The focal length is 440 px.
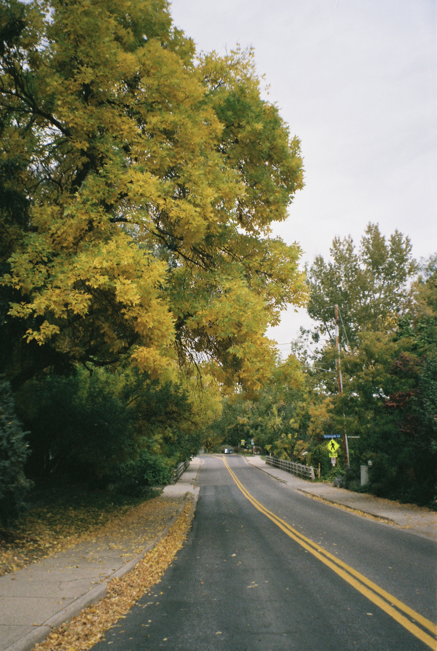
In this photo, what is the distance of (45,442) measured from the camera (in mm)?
15562

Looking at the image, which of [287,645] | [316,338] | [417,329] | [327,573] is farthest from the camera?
[316,338]

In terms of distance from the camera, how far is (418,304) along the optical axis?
2859 centimetres

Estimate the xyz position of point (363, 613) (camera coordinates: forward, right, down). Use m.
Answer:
(4.98, 1.64, 3.26)

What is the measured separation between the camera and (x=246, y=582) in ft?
21.3

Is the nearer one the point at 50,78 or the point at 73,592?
the point at 73,592

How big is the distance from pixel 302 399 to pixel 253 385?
90.4 feet

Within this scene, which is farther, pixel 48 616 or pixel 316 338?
pixel 316 338

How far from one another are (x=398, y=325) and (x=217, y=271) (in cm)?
1166

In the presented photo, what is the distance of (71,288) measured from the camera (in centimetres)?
798

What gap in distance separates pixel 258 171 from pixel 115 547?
31.3 ft

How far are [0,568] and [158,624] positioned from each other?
332cm

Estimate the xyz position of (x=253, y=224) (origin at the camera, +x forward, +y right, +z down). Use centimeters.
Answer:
(1210, 95, -278)

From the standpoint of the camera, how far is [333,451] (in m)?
23.7

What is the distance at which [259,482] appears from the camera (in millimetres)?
28734

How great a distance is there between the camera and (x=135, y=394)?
1628cm

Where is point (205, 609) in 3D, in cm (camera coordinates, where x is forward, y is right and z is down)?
(535, -16, 345)

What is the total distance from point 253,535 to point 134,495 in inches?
418

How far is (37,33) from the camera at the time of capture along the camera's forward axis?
9359mm

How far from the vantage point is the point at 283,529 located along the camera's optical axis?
1126 centimetres

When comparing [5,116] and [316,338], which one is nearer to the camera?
[5,116]

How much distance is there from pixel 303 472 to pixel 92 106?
28.4 m

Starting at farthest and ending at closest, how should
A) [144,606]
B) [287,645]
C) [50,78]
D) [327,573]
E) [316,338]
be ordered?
[316,338] → [50,78] → [327,573] → [144,606] → [287,645]
